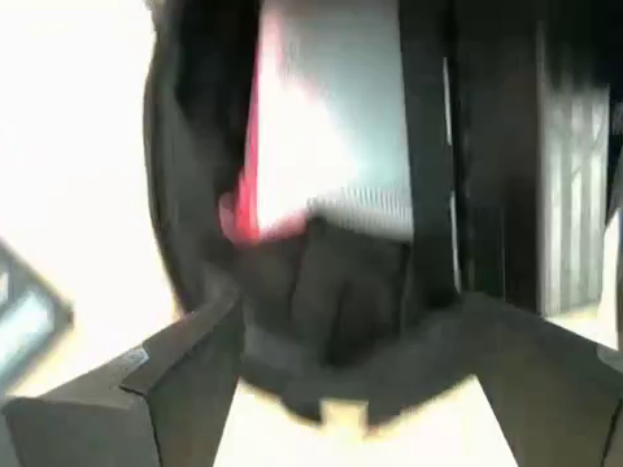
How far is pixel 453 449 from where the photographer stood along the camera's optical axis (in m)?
0.297

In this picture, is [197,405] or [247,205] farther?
[247,205]

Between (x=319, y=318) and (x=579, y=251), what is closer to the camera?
(x=579, y=251)

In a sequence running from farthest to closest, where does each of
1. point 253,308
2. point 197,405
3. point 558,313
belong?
1. point 253,308
2. point 558,313
3. point 197,405

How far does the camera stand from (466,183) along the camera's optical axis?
0.727 ft

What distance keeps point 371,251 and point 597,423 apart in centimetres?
20.3

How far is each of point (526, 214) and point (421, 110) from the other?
0.269ft

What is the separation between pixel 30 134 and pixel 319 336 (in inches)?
7.92

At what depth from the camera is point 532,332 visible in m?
0.078

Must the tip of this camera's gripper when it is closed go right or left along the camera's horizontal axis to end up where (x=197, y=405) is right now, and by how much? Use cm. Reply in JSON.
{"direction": "left", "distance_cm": 3.2}

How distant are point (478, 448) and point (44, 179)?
33.8cm

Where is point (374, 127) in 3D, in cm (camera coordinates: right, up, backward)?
(3.7, 6.2, -24.6)

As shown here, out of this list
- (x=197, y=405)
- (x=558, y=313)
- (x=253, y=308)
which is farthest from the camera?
(x=253, y=308)

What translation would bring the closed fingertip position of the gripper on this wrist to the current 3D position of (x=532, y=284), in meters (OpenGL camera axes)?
(0.093, -0.004, -0.088)

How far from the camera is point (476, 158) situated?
215mm

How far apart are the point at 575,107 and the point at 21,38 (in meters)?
0.300

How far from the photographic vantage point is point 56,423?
0.126 feet

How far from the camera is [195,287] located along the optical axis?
0.783 ft

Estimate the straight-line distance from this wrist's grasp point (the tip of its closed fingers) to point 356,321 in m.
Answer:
0.151

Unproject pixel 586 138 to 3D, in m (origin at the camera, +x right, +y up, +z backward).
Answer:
(0.129, 0.045, -0.194)

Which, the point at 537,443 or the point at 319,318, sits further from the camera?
the point at 319,318

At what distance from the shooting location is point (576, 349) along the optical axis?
71mm

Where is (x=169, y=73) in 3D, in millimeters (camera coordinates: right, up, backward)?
(-82, 92, -244)

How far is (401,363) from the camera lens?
0.758 feet

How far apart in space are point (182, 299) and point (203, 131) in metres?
0.099

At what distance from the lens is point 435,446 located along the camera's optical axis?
0.958 feet

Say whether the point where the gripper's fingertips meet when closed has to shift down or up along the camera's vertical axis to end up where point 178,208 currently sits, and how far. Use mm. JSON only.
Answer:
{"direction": "up", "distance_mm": 35}
